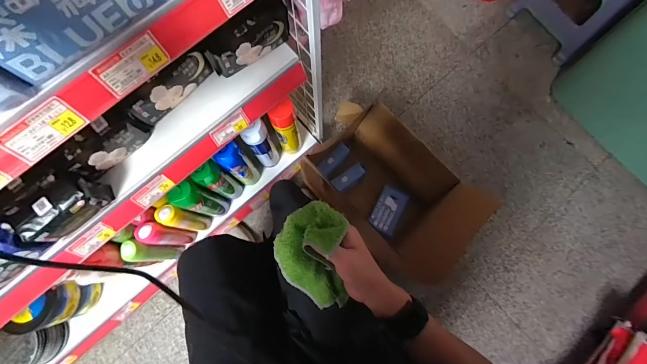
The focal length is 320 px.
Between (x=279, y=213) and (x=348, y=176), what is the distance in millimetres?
392

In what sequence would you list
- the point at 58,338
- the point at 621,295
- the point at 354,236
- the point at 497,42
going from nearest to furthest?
1. the point at 354,236
2. the point at 58,338
3. the point at 621,295
4. the point at 497,42

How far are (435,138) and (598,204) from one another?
1.857 feet

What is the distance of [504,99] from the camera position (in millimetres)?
1129

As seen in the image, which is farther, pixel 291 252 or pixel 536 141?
pixel 536 141

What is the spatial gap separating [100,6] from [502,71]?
1.23 meters

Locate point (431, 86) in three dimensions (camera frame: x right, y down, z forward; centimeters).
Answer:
(38.3, -33.8, 115.2)

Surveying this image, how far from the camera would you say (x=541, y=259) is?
1.04m

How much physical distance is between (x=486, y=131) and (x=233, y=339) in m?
1.02

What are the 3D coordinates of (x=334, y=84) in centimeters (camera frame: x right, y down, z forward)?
(3.8, -34.9, 116.2)

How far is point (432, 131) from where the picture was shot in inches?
44.58

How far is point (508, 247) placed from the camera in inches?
41.26

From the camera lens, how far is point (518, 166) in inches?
43.20

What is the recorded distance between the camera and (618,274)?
1.03m

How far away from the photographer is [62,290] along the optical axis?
77.1cm

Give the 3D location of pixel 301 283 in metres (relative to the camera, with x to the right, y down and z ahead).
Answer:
(-0.030, 0.137, 0.442)

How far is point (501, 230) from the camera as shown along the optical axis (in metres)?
1.06

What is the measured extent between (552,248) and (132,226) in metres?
1.22

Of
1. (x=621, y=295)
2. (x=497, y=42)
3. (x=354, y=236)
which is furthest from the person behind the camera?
(x=497, y=42)

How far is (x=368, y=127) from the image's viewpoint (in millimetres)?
1017

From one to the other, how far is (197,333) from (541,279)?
1.03 metres

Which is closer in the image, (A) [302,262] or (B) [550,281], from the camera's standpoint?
(A) [302,262]

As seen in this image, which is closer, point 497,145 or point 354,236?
point 354,236
